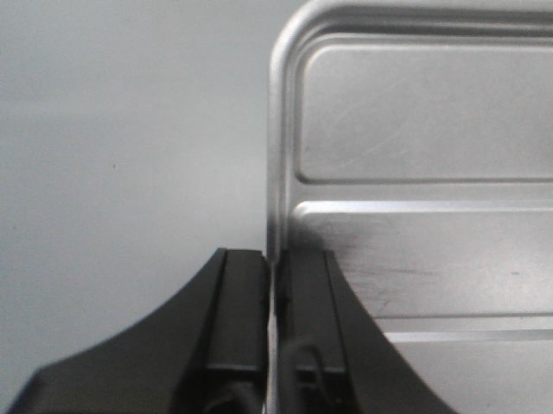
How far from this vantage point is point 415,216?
0.419ft

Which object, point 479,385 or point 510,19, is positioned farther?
point 479,385

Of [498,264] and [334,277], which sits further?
[498,264]

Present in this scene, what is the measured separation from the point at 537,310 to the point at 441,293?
0.033 metres

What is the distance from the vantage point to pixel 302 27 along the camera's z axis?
10.6cm

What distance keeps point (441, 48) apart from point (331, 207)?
51 mm

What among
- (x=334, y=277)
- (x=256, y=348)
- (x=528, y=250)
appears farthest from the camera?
(x=528, y=250)

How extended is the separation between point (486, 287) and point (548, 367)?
38 mm

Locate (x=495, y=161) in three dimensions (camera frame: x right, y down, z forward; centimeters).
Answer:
(6.5, -0.8, 12.3)

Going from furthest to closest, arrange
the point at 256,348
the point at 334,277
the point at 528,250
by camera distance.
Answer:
the point at 528,250, the point at 334,277, the point at 256,348

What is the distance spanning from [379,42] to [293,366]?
0.268ft

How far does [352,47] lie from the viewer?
11.1cm

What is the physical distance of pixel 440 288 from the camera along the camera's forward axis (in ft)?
0.447

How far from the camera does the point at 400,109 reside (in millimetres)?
116

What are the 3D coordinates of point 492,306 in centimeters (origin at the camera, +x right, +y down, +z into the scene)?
(7.2, 3.8, 13.8)

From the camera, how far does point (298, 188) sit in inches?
4.70

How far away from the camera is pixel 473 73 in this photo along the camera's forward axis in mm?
115

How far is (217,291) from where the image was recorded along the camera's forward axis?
0.095 m

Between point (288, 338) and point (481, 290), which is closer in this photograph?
point (288, 338)

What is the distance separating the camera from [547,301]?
13.8cm

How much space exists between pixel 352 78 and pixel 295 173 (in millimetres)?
29

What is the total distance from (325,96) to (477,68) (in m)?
0.041

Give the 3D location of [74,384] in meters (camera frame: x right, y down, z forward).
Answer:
(-0.025, 0.026, 0.057)
